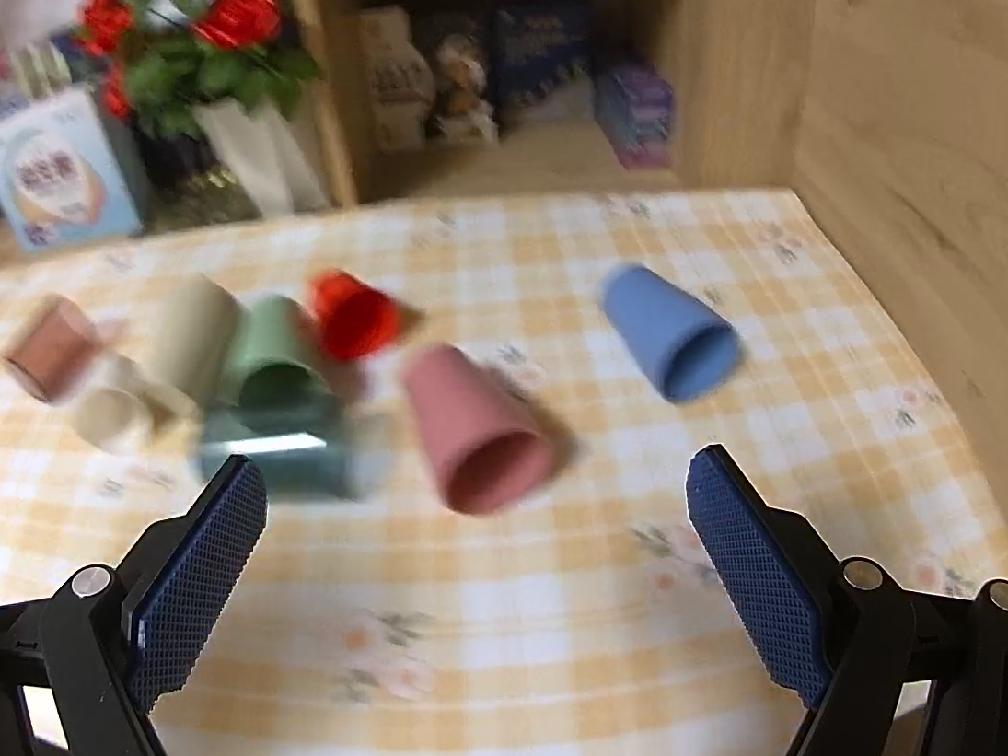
- To crop this photo so the pink cup located at column 476, row 426 stays in but the blue cup located at column 670, row 331 is cut off, which side should I trim from, right or left?
- right
- In a frame centered on the pink cup located at column 476, row 426 with image x pointing right, is the x coordinate of the blue cup located at column 670, row 331 negative or positive?
- positive
